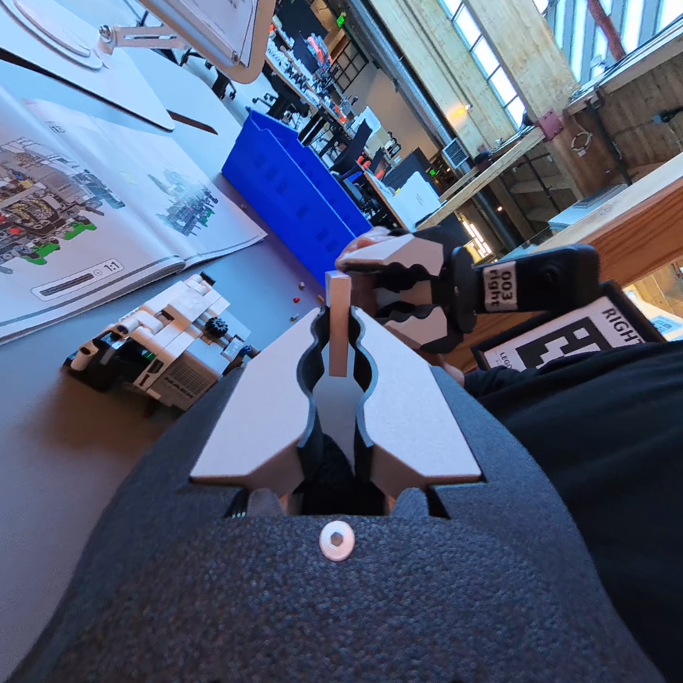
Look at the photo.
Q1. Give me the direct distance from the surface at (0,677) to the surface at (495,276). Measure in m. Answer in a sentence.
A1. The Euclidean distance from the surface at (0,677) to the surface at (495,276) measures 0.343 meters.

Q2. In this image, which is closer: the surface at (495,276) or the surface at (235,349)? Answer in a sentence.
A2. Looking at the surface at (495,276) and the surface at (235,349), the camera sits closer to the surface at (235,349).

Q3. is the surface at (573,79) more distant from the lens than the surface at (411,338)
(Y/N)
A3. Y

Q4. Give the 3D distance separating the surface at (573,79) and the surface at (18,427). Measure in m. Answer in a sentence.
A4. Measured point to point, the surface at (573,79) and the surface at (18,427) are 6.235 meters apart.

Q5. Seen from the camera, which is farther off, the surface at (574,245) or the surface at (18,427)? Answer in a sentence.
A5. Comparing the surface at (574,245) with the surface at (18,427), the object at greater depth is the surface at (574,245).

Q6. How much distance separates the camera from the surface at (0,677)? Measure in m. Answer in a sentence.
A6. The surface at (0,677) appears at a camera distance of 0.105 meters.

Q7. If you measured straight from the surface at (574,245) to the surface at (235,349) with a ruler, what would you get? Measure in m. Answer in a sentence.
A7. Going straight from the surface at (574,245) to the surface at (235,349) covers 0.239 meters.

